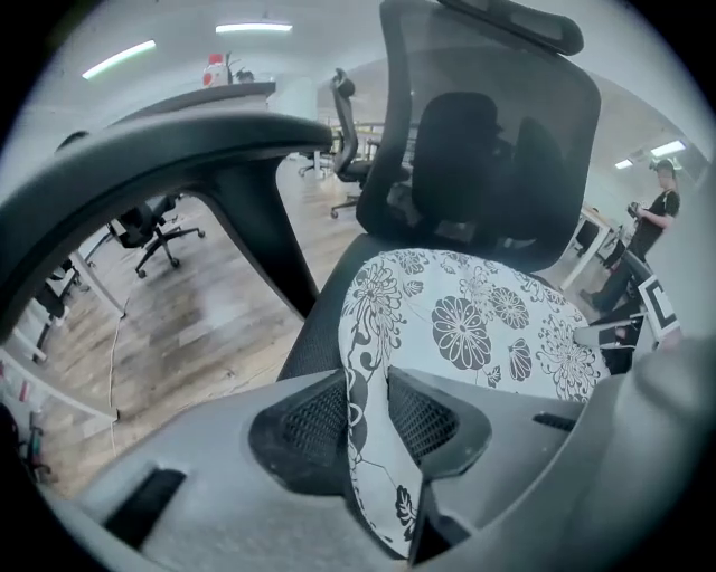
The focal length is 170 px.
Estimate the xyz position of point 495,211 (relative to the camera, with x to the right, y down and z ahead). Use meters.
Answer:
(0.242, -0.134, 0.245)

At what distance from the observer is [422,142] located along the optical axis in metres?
0.21

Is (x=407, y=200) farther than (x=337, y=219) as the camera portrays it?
No

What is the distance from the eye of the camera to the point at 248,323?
0.62 metres

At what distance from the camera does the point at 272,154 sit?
0.08 metres

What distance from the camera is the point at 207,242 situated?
102.0 cm

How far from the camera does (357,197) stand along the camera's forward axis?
1.55 m

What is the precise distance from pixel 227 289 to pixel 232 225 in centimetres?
87.0

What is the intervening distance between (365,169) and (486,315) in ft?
4.00

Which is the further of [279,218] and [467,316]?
[467,316]

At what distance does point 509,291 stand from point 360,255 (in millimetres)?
254

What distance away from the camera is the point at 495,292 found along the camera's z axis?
0.23m

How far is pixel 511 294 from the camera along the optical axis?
220mm

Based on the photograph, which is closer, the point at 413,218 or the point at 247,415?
the point at 247,415

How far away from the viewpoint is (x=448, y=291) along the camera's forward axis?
20.3 cm

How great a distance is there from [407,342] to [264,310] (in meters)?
0.70

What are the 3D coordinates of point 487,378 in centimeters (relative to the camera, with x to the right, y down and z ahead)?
(13.0, 9.6, 13.8)
